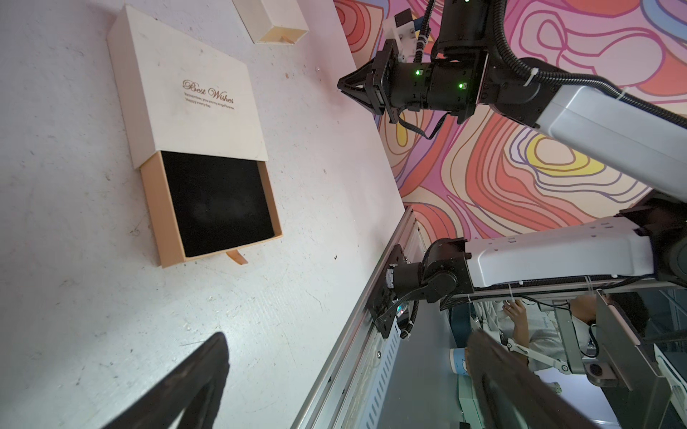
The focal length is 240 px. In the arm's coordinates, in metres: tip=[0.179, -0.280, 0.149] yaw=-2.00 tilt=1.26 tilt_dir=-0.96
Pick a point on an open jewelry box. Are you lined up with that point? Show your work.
Open jewelry box: at (190, 85)
Spot straight below the gripper: (174, 348)
Offset right in the image ≈ -0.057 m, after correcting for the viewing angle (in raw pixels, the point is right of the landing spot)
Offset up in the image ≈ 0.160 m
Image right, in the arm's axes = (cos(yaw), sin(yaw)) = (cos(-2.00), sin(-2.00)) = (-0.416, -0.909)
Image up, in the arm's axes = (-sin(yaw), cos(yaw)) = (0.909, -0.416)
Move = offset right × image right + offset up × image up = -0.057 × (-0.416, -0.909) + 0.160 × (0.909, -0.416) = (0.169, -0.015) m
New position = tip + move = (0.179, -0.280) + (0.169, -0.015) = (0.348, -0.295) m
Length of the move = √(0.169² + (-0.015)²) = 0.170 m
Lined up (within 0.02 m)? 0.170 ≥ 0.02, so no
